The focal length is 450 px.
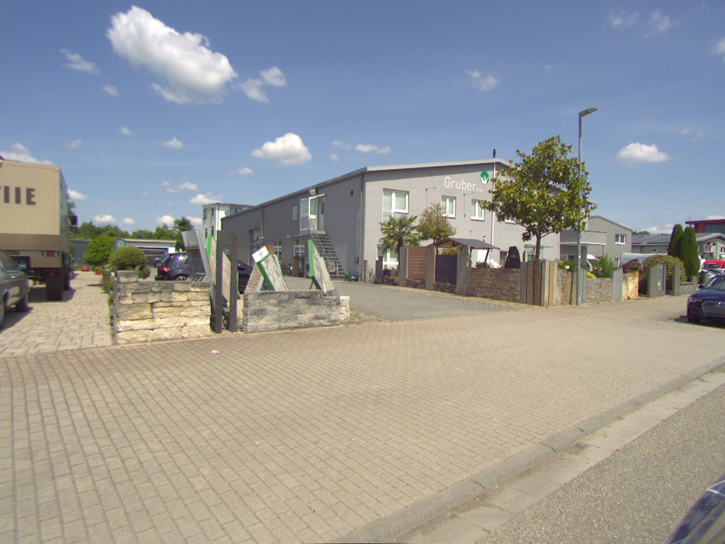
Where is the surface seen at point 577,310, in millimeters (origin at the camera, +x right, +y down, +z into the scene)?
(6450, 1097, 13497)

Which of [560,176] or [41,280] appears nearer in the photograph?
[41,280]

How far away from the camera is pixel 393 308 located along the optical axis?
12.4 meters

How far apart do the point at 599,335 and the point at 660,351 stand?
4.87ft

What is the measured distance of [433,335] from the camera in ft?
27.6

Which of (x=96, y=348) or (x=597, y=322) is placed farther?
(x=597, y=322)

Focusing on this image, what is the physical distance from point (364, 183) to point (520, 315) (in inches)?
584

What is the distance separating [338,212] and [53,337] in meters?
21.6

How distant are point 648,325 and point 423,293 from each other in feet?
26.3

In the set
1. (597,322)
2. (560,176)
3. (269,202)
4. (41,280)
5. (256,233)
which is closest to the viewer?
(597,322)

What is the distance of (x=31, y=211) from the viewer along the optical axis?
10.9 metres

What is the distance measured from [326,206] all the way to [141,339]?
2312 centimetres

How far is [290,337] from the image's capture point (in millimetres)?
7556

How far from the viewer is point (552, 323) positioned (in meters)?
10.8

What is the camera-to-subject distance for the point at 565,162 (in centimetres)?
1543

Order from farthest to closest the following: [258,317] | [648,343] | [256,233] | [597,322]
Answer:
[256,233] > [597,322] > [648,343] > [258,317]

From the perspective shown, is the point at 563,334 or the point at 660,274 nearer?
the point at 563,334

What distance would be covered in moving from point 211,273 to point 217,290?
1.51 feet

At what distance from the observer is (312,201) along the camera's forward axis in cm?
3038

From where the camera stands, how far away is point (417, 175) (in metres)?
26.5

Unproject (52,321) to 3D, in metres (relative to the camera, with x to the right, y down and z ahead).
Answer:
(-5.94, 0.90, 8.59)

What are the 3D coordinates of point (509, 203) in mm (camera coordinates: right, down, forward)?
(5371, -2428, 16498)

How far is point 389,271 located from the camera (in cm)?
2351
